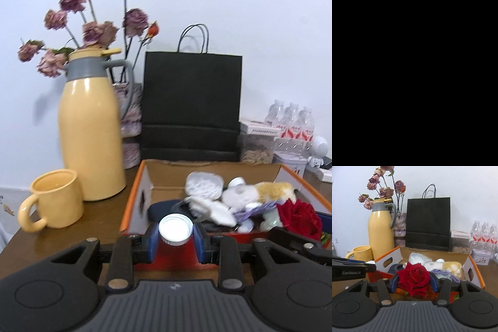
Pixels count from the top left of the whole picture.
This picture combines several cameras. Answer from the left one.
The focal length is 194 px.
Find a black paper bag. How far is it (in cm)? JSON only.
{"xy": [191, 105], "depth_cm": 46.4}
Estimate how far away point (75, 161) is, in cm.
34.2
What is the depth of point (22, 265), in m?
0.21
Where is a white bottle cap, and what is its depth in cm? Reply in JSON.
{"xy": [175, 229], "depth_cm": 14.9}
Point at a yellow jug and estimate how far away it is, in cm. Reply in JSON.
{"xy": [91, 139], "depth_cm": 33.4}
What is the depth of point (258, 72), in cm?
50.3
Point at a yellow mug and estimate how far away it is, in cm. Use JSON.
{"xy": [57, 199], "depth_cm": 27.6}
